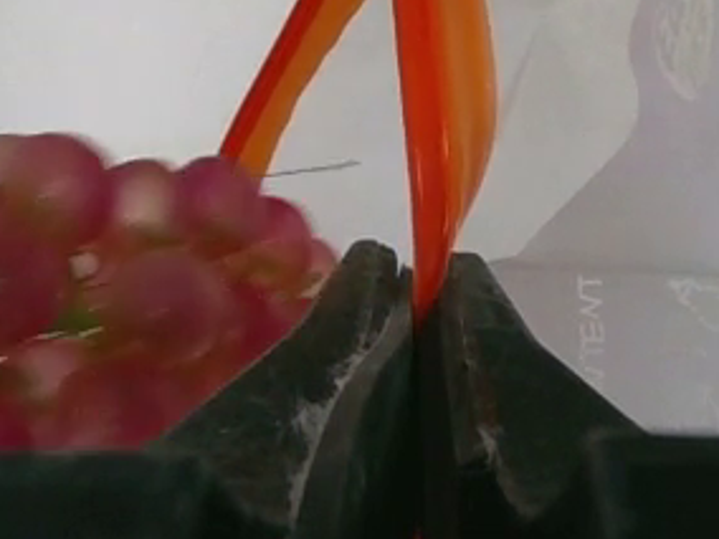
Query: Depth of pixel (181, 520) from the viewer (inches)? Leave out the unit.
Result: 1.6
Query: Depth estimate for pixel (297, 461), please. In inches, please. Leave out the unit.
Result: 3.1
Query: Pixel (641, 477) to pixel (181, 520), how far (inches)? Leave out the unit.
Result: 0.6
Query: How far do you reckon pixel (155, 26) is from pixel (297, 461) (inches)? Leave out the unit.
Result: 19.7
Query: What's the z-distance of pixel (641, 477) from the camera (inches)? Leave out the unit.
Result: 1.4
